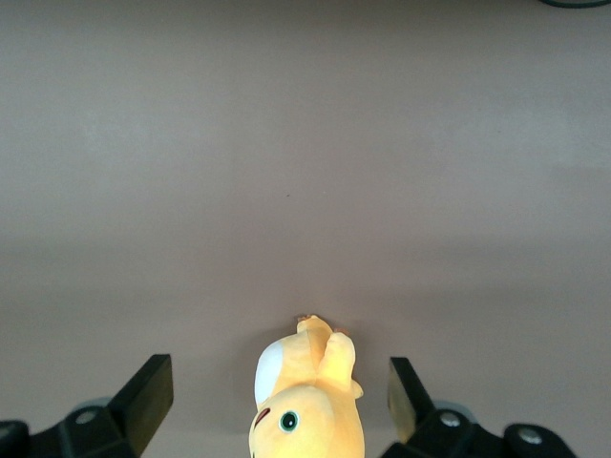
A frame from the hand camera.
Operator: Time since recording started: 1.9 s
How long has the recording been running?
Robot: 1.9 seconds
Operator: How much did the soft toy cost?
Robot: I can't tell its price from the photo.
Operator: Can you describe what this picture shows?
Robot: A yellow plush toy with a white belly lies on a plain greyish surface between the two black fingers of a gripper.
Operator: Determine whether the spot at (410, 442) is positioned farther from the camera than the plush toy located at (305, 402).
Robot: no
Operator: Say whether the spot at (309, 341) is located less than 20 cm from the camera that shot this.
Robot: no
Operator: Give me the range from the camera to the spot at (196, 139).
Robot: 52.4 cm
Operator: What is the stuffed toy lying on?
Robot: It is lying on a plain, greyish surface.
